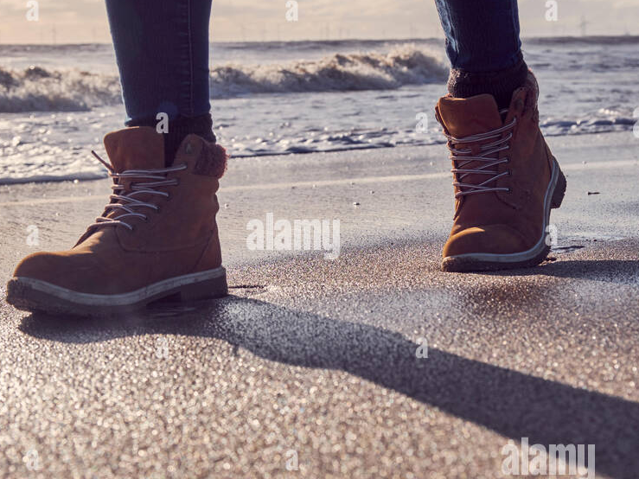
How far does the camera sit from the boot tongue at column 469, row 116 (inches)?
around 71.2in
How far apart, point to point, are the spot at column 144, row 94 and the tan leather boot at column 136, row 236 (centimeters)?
around 18.3cm
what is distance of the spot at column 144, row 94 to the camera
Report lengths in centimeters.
around 173.8cm
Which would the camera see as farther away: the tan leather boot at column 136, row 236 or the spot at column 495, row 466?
the tan leather boot at column 136, row 236
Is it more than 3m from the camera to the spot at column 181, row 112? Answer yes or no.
no
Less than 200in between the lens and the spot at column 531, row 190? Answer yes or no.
yes
